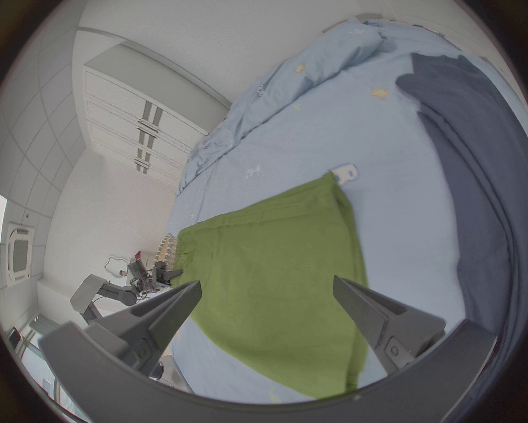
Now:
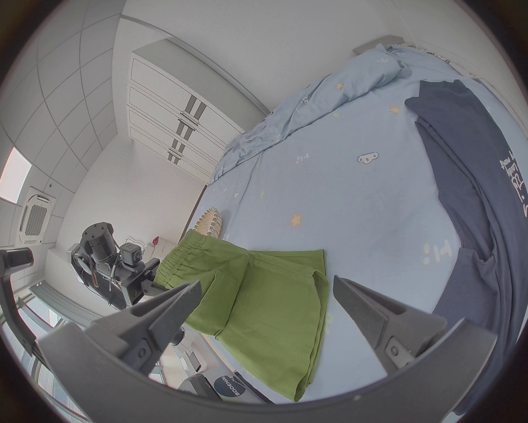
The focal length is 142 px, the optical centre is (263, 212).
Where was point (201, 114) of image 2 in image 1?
[160, 120]
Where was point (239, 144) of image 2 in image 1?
[198, 150]
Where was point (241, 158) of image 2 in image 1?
[199, 167]
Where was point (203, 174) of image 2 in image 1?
[174, 180]
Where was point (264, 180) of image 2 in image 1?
[215, 201]
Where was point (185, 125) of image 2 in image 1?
[145, 134]
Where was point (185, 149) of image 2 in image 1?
[151, 158]
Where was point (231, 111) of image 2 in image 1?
[191, 112]
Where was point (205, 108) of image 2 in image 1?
[162, 113]
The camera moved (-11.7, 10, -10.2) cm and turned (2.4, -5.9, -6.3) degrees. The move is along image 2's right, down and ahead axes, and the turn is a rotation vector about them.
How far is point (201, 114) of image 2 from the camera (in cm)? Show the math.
Match in image 1: (160, 120)
Lens distortion: too large to triangulate
Depth: about 122.1 cm
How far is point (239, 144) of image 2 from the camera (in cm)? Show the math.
Match in image 1: (198, 150)
Lens distortion: too large to triangulate
Depth: about 101.5 cm
